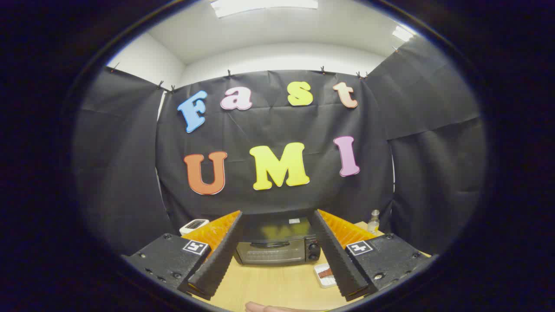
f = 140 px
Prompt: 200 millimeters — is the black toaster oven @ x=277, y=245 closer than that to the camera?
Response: no

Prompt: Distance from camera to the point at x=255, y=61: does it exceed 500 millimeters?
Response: yes

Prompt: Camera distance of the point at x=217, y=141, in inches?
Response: 32.7 inches

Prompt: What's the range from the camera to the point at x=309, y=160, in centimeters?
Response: 86.6 centimeters

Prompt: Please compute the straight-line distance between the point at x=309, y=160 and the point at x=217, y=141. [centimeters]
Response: 60.1 centimeters

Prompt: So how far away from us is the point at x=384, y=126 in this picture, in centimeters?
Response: 90.4 centimeters

